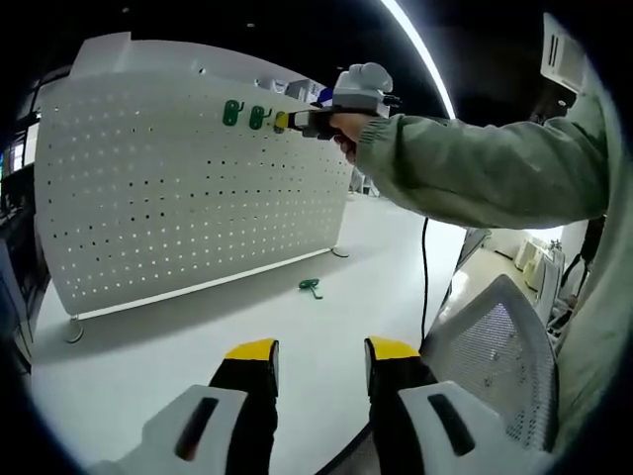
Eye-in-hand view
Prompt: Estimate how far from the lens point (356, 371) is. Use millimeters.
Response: 250 mm

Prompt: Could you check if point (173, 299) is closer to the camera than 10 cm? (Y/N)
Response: N

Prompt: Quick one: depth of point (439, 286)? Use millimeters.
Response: 525 mm

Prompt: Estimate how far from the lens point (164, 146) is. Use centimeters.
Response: 21 cm

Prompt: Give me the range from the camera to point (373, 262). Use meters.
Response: 0.60 m

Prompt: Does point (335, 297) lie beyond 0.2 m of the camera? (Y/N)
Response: Y

